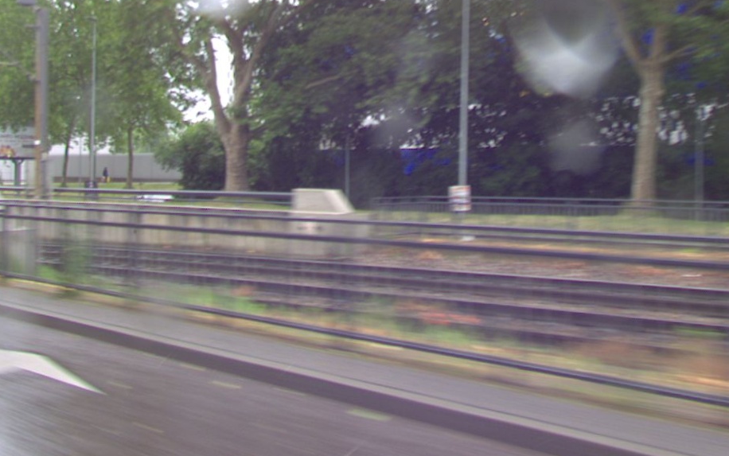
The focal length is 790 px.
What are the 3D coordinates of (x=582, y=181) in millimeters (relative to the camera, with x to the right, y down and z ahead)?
(10845, -2307, 39416)

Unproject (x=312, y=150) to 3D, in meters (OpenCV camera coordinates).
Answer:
(-3.13, -4.62, 47.98)

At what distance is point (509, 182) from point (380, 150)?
12.2 meters

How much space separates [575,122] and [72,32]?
91.1 ft

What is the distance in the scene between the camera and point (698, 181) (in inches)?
1378

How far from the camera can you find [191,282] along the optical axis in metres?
13.9

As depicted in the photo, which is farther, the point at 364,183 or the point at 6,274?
the point at 364,183

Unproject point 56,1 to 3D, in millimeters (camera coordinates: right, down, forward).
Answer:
(-17117, -12240, 43256)

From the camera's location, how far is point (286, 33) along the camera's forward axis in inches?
1767

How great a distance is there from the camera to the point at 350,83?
40152 mm

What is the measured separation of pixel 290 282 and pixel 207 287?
1419mm

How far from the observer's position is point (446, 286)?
12422 mm

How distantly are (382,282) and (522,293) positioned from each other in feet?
8.27

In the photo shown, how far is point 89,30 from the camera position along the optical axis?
156ft

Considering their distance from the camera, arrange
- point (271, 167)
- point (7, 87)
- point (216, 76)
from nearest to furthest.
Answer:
point (216, 76) → point (7, 87) → point (271, 167)

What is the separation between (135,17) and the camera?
37.1 metres

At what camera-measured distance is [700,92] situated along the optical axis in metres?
32.9

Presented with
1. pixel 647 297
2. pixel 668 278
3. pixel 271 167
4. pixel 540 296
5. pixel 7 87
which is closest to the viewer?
pixel 647 297

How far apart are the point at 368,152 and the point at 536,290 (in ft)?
134

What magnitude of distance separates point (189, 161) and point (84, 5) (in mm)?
12447

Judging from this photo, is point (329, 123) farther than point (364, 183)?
Yes

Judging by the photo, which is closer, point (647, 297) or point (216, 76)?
point (647, 297)

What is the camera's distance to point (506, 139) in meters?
47.6
